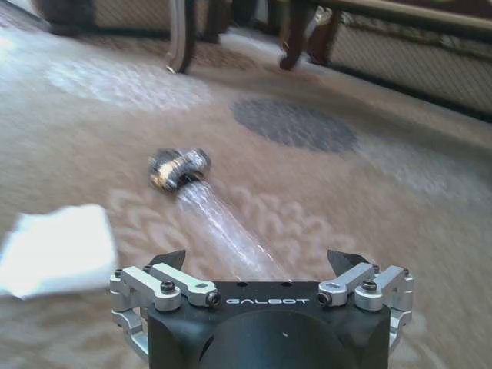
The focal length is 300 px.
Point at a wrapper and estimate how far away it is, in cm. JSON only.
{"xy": [178, 168], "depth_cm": 45.8}
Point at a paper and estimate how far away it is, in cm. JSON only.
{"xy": [58, 246], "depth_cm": 32.2}
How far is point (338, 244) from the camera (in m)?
0.436
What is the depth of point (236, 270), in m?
0.355
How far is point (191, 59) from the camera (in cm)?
103.0
